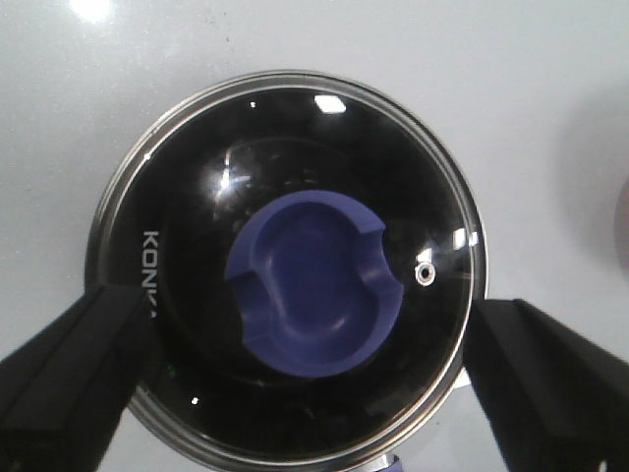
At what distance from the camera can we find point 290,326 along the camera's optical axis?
15.8 centimetres

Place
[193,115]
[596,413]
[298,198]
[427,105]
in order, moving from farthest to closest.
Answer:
[427,105] > [193,115] > [298,198] > [596,413]

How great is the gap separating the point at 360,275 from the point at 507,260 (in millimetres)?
189

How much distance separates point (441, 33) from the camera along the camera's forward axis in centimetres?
31.4

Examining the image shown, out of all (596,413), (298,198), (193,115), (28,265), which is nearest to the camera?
(596,413)

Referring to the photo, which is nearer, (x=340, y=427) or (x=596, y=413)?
(x=596, y=413)

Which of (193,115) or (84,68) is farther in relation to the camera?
(84,68)

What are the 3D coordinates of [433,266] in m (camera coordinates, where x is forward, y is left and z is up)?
(0.212, -0.052, -0.023)

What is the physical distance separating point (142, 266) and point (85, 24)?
170 millimetres

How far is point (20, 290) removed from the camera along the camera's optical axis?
27.3 centimetres

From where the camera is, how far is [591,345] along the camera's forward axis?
0.277 ft

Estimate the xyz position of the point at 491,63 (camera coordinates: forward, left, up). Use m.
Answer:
(0.318, -0.116, 0.099)

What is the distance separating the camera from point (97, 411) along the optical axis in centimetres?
8.0

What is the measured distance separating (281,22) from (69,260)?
0.189 meters

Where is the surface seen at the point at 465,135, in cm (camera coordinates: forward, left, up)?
(31.3, -9.7, 5.1)

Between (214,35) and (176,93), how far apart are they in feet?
0.139

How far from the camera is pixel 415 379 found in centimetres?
21.4

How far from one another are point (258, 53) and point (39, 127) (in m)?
0.133

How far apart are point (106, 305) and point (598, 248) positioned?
32.4 cm

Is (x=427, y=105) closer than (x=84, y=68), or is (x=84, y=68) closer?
(x=84, y=68)

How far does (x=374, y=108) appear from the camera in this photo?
211 millimetres

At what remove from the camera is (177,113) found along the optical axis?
0.650 feet

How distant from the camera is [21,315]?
0.895 ft
